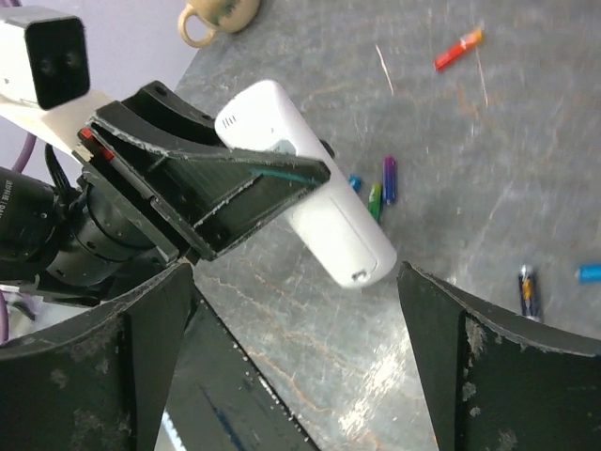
L/R of the blue battery seen at 589,272 w.r.t. gripper: right
the blue battery seen at 589,272 forward offset from fingertips along the tool axis: 3.4 cm
lateral correction for the white remote control: left
the orange battery seen at 472,38 lateral side vs the fingertips: right
